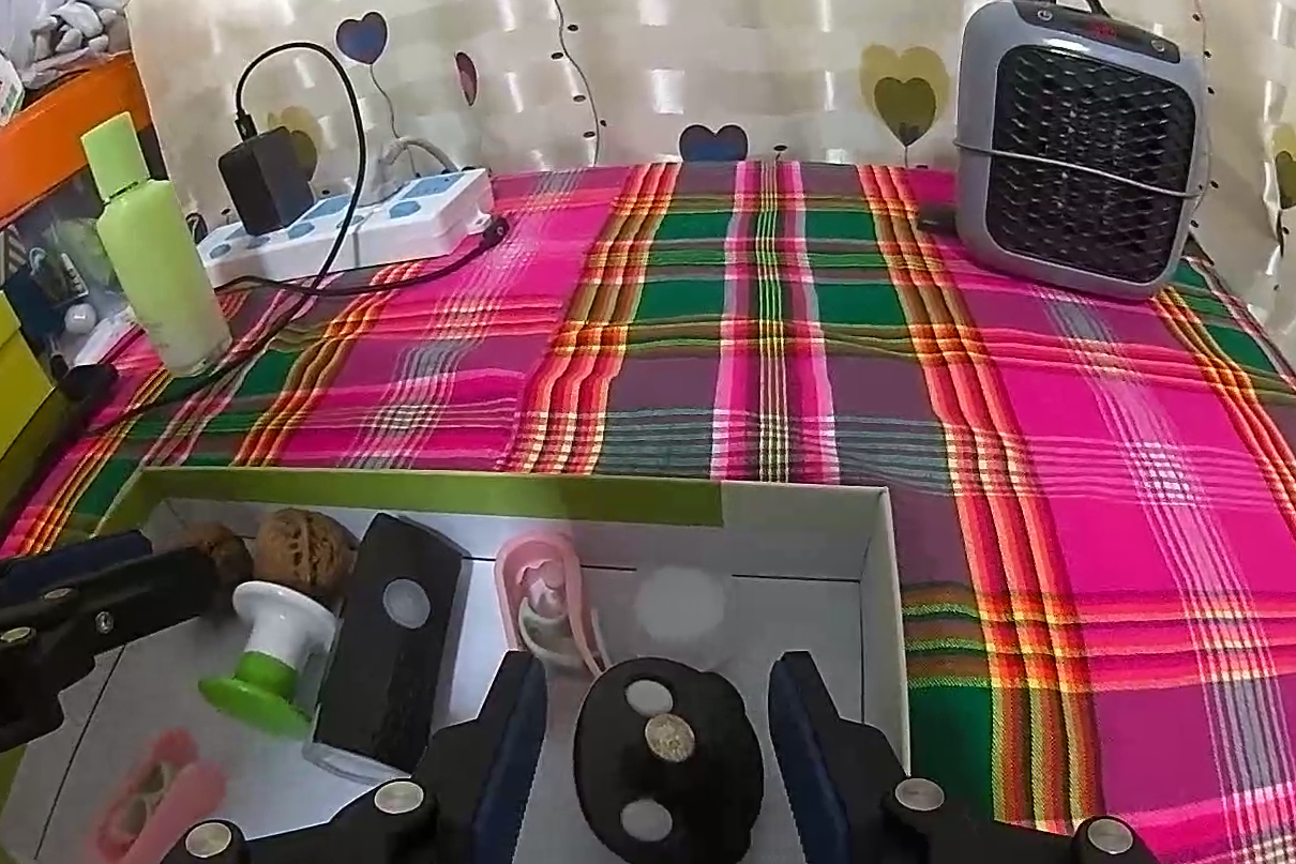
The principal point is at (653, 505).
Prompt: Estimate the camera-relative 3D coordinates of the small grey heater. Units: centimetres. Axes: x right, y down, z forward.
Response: 17.6, -16.0, 19.1

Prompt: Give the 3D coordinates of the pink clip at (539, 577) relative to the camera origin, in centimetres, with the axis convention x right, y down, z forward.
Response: -2.7, 1.8, 15.7

